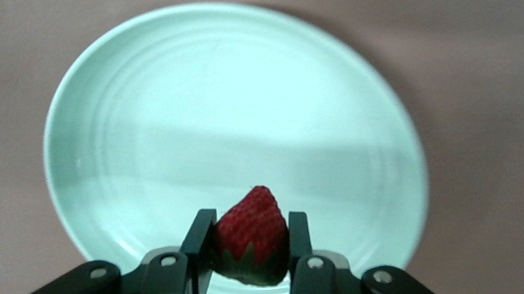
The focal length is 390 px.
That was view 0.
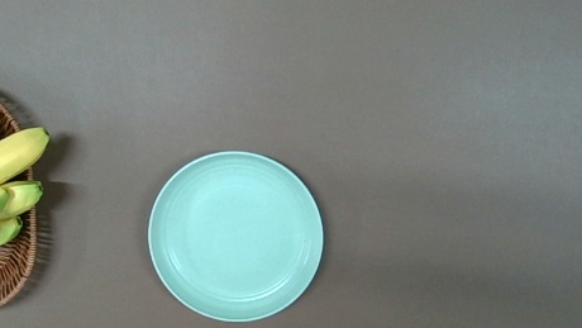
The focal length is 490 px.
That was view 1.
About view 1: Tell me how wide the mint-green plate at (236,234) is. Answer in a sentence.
The mint-green plate at (236,234) measures 0.201 m across.
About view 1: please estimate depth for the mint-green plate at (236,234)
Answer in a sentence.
The camera sees the mint-green plate at (236,234) at a depth of 0.578 m.
